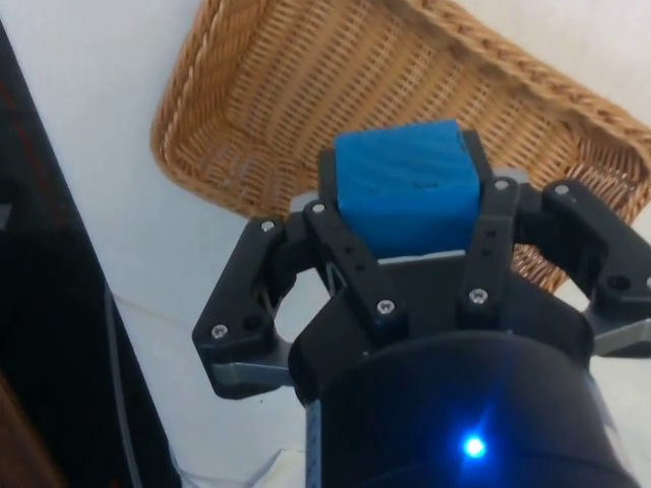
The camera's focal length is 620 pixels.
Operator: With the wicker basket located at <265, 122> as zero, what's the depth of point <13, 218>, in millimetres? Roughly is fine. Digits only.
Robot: 1136
